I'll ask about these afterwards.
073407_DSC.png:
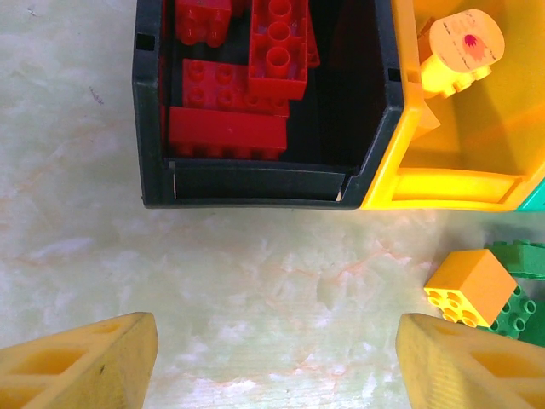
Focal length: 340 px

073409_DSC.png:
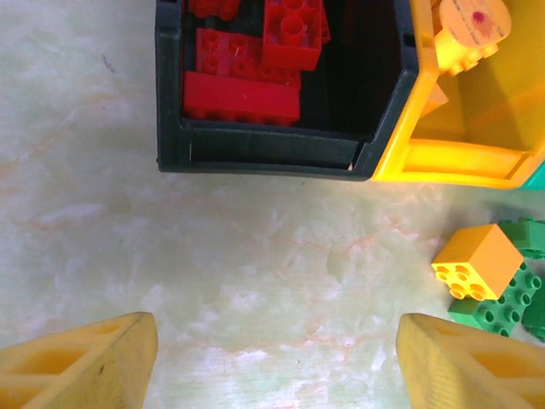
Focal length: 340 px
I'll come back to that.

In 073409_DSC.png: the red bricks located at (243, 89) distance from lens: 0.18 metres
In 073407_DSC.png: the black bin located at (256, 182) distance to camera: 0.17 metres
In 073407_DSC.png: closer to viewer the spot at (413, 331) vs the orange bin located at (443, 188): the spot at (413, 331)
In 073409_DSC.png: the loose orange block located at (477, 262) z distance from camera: 0.21 metres
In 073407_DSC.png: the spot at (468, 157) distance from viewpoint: 0.26 metres
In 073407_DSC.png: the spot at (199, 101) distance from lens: 0.19 metres
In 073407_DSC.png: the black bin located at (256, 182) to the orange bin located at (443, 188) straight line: 0.12 metres
